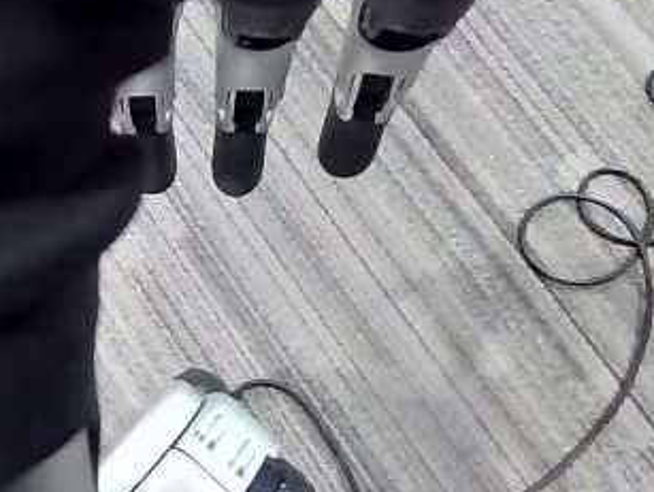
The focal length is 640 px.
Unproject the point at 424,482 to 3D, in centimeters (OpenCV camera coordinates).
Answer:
(8.2, 20.9, 60.1)

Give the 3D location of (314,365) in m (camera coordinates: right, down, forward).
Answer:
(-0.013, 0.110, 0.602)

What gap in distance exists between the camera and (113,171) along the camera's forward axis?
0.059 m

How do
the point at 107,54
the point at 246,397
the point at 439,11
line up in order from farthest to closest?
the point at 246,397, the point at 439,11, the point at 107,54

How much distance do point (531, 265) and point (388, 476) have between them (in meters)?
0.231

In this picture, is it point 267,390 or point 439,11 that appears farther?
point 267,390

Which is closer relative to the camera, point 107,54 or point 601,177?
point 107,54

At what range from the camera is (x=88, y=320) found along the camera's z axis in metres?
0.063

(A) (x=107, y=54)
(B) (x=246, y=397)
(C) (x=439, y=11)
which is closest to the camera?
(A) (x=107, y=54)

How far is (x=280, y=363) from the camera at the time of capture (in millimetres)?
598

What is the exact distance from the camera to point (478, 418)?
0.615 meters

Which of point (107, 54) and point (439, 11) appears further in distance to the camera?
point (439, 11)

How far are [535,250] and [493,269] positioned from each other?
4.4cm

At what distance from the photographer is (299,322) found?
1.988 feet

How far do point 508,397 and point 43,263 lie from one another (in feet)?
2.007

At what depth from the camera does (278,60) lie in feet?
0.507

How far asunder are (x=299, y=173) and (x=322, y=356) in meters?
0.175

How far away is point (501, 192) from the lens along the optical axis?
651 millimetres

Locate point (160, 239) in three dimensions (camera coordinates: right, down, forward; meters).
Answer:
(-0.158, -0.006, 0.601)

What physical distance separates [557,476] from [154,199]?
1.434 ft

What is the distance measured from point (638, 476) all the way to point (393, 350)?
23.1cm

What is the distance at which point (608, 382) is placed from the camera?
637mm

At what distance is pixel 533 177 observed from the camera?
657mm
